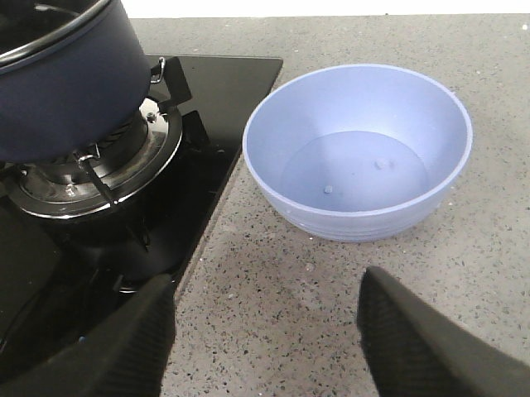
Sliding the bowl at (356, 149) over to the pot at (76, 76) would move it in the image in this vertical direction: up.
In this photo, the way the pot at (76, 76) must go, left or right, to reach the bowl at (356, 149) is right.
